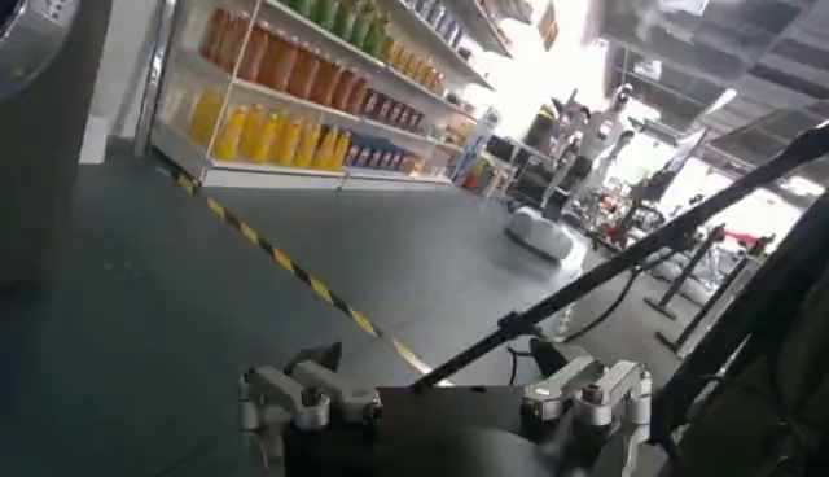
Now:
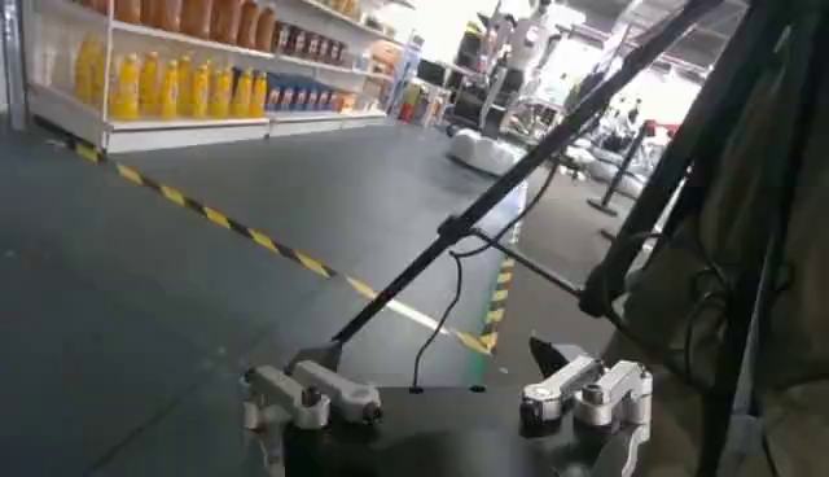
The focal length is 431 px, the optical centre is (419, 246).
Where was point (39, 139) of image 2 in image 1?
[151, 167]
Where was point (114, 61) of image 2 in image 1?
[227, 110]
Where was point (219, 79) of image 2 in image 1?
[308, 134]
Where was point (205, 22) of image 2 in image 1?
[307, 85]
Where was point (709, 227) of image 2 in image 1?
[783, 373]
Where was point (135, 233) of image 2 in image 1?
[211, 265]
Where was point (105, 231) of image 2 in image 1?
[187, 258]
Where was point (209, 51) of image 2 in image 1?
[305, 109]
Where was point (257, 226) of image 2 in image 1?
[317, 274]
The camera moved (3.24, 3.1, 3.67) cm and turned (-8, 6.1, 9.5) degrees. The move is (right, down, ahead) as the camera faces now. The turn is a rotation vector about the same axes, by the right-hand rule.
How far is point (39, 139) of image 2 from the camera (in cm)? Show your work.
Same point in image 1: (151, 167)
Lens distortion: small
Without the rotation = (151, 167) rotated by (8, -6.1, -9.5) degrees = (57, 149)
Parallax in x = 57 − 39 = 18 px
Pixels from centre = 57 − 419 = -362 px
Depth = (focal length × move right − pixels from centre × move ahead) / parallax = (431 × 3.24 − (-362) × 3.67) / 18 = (1396.44 − (-1328.54)) / 18 = 2724.98 / 18 = 151.4 cm
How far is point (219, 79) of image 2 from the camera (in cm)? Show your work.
Same point in image 1: (308, 134)
Lens distortion: small
Without the rotation = (308, 134) rotated by (8, -6.1, -9.5) degrees = (227, 88)
Parallax in y = 88 − 79 = 9 px, too small to triangulate
Estimated depth ≈ 206.2 cm
